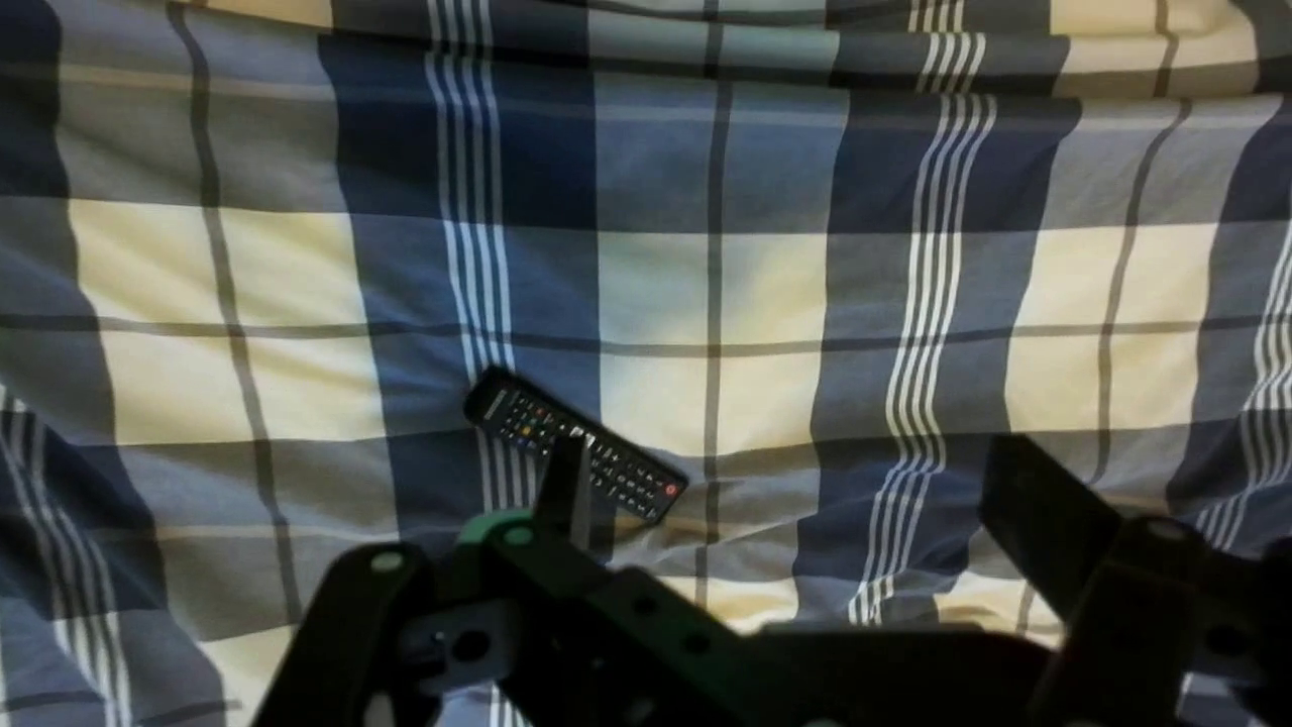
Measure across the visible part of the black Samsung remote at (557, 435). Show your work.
Actual size ~ 16.8 cm
Opposite edges: (473, 388), (674, 501)
Apparent size = sqrt((674 - 473)**2 + (501 - 388)**2) = 231 px
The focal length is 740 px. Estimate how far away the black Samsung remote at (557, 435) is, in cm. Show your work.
Distance = focal length * actual size / apparent size = 740 * 16.8 / 231 = 53.8 cm
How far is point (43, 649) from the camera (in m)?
0.500
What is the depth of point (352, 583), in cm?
10.3
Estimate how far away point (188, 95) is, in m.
0.434
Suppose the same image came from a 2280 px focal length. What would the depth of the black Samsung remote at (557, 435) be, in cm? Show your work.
Distance = focal length * actual size / apparent size = 2280 * 16.8 / 231 = 165.8 cm
